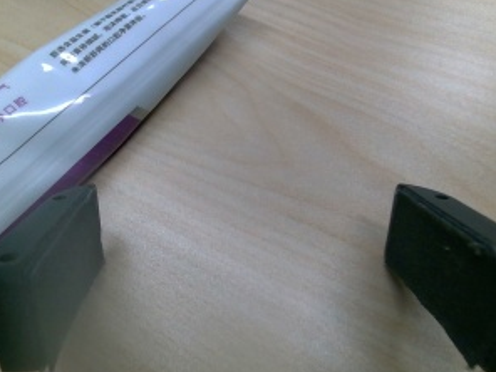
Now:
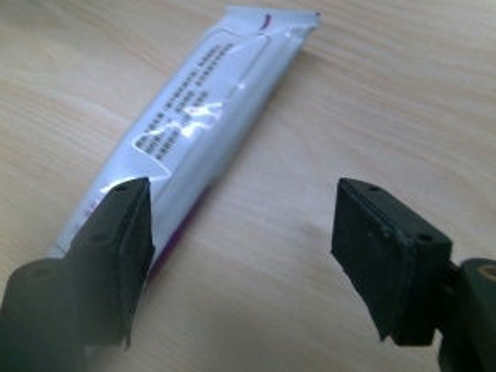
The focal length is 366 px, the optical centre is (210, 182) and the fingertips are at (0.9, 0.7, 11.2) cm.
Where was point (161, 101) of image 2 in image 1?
[88, 22]
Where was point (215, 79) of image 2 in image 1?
[151, 8]
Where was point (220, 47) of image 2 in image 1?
out of view
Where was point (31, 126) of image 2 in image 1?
out of view
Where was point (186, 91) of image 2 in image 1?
[120, 14]
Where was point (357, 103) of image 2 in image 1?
[304, 64]
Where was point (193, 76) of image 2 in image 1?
[129, 3]
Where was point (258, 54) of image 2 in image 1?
out of view
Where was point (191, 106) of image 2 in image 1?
[122, 26]
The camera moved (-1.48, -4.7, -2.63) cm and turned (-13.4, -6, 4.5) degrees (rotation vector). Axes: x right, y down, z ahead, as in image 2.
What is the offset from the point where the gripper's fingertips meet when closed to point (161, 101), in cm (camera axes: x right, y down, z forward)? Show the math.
Same point in image 1: (88, 22)
Lens distortion: small
Without the rotation = (88, 22) rotated by (13.4, 6, -4.5) degrees = (99, -76)
Disparity in y = -76 − 101 = -177 px
Pixels from centre = -76 − 182 = -258 px
Depth = (focal length × move down − pixels from centre × move ahead) ÷ disparity = (366 × (-4.7) − (-258) × (-2.63)) ÷ (-177) = (-1720.2 − 678.54) ÷ (-177) = -2398.74 ÷ (-177) = 13.6 cm
Right of the camera = (x − centre x) × depth ÷ focal length = (161 − 210) × 13.6 ÷ 366 = -1.8 cm
Down from the camera = (y − centre y) × depth ÷ focal length = (101 − 182) × 13.6 ÷ 366 = -3.0 cm
From the fingertips = (right, down, depth) − fingertips = (-1.8, -3.0, 13.6) − (0.9, 0.7, 11.2) = (-2.7, -3.7, 2.4) cm
Between the fingers? no
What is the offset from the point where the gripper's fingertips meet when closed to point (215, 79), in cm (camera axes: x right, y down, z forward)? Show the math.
Same point in image 1: (151, 8)
Lens distortion: small
Without the rotation = (151, 8) rotated by (13.4, 6, -4.5) degrees = (165, -104)
Disparity in y = -104 − 79 = -183 px
Pixels from centre = -104 − 182 = -286 px
Depth = (focal length × move down − pixels from centre × move ahead) ÷ disparity = (366 × (-4.7) − (-286) × (-2.63)) ÷ (-183) = (-1720.2 − 752.18) ÷ (-183) = -2472.38 ÷ (-183) = 13.5 cm
Right of the camera = (x − centre x) × depth ÷ focal length = (215 − 210) × 13.5 ÷ 366 = 0.2 cm
Down from the camera = (y − centre y) × depth ÷ focal length = (79 − 182) × 13.5 ÷ 366 = -3.8 cm
From the fingertips = (right, down, depth) − fingertips = (0.2, -3.8, 13.5) − (0.9, 0.7, 11.2) = (-0.7, -4.5, 2.3) cm
Between the fingers? no
